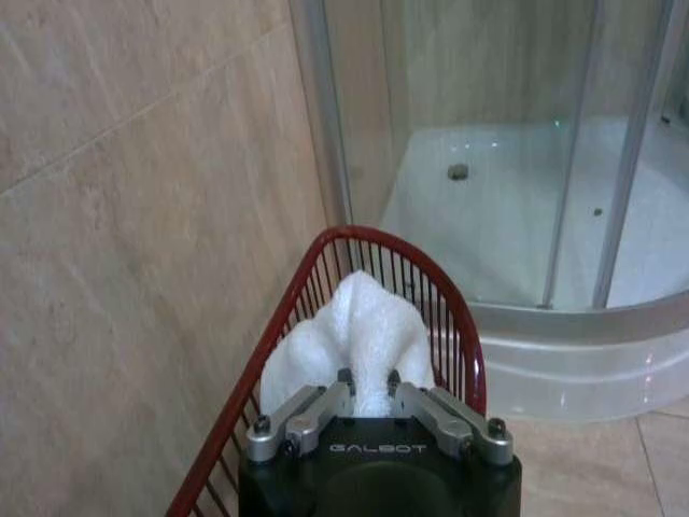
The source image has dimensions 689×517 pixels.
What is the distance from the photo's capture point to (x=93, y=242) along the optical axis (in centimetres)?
22.2

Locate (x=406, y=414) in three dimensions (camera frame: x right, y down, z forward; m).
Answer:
(0.023, 0.048, 0.150)

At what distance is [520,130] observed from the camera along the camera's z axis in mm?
450

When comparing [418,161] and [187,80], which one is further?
[418,161]

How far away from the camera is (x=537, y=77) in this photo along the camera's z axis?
1.371ft

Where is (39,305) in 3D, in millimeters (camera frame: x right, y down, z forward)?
(-177, 17, 196)

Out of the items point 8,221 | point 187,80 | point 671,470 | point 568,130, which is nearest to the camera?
point 8,221

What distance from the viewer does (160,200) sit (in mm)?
269

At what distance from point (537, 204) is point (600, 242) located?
3.89 inches

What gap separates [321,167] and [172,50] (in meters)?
0.27

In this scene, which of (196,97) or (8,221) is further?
(196,97)

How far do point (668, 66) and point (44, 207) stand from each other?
0.58 m

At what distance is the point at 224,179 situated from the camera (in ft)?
1.10

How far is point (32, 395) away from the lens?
0.20 metres

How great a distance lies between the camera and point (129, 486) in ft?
0.84

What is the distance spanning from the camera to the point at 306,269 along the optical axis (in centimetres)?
41.0
